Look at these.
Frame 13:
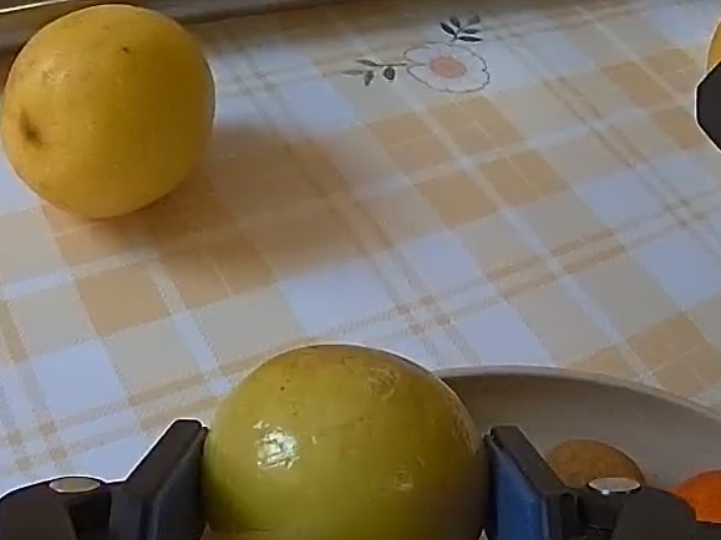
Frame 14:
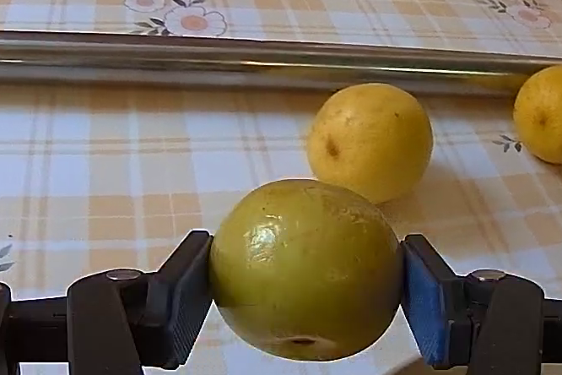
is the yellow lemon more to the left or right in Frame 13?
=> left
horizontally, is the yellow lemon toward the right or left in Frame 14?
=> right
